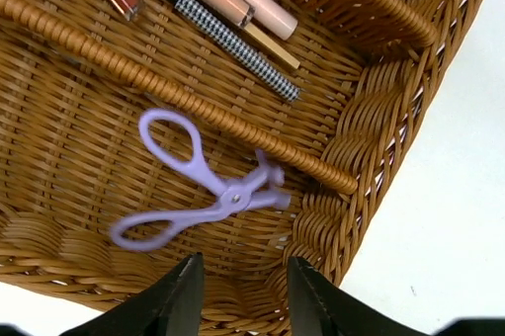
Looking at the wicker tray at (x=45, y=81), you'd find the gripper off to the right in this shot.
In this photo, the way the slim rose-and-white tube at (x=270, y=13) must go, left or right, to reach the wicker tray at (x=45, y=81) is left.
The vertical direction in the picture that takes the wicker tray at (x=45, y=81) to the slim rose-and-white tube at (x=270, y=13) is up.
